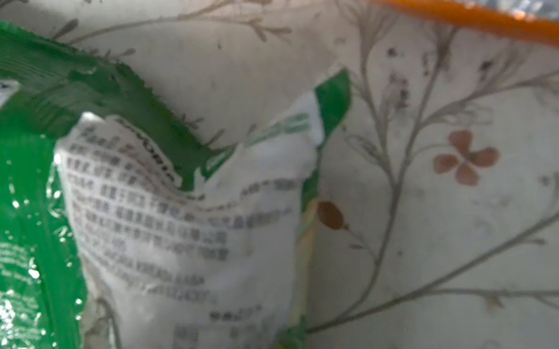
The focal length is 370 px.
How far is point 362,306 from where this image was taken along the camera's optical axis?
0.342ft

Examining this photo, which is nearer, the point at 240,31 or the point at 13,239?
the point at 13,239

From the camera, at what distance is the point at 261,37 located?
104 millimetres

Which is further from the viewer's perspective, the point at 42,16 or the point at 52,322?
the point at 42,16

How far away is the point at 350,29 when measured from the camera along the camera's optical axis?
10.0cm

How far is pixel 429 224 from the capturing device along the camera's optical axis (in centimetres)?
9.9

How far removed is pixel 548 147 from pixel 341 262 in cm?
5.1

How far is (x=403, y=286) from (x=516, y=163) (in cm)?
3.7

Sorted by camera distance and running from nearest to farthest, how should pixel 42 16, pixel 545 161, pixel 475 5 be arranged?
pixel 475 5 → pixel 545 161 → pixel 42 16

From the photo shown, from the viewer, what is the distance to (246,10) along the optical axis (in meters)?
0.10

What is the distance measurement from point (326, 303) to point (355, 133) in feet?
0.15

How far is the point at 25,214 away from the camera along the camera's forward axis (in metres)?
0.07

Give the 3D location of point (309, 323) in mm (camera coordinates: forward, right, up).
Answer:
(107, 7, -40)

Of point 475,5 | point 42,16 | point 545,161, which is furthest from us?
point 42,16

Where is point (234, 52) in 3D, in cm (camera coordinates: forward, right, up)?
(10.6, -1.4, 3.3)

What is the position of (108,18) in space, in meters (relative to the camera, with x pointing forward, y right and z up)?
(0.114, -0.056, 0.048)

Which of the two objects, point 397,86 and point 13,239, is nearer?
point 13,239

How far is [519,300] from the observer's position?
0.317ft

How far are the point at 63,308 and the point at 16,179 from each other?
3.0 centimetres

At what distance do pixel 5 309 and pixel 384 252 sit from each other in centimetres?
9.8

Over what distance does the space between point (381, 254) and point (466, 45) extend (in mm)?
51

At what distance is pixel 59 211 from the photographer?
0.239ft

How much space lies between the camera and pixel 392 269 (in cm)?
10.2
